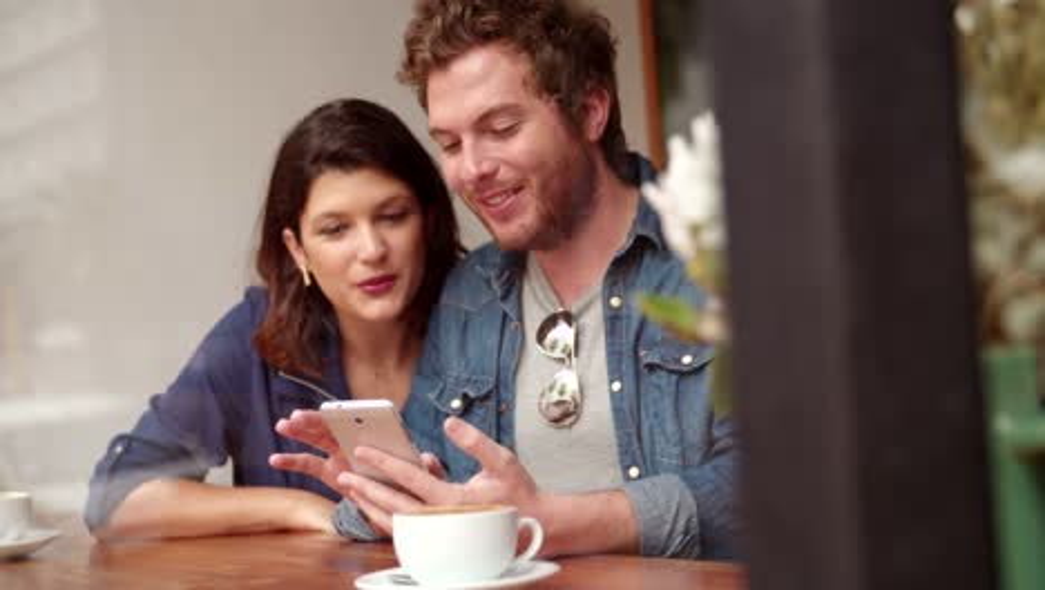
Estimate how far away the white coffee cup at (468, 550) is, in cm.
196.5
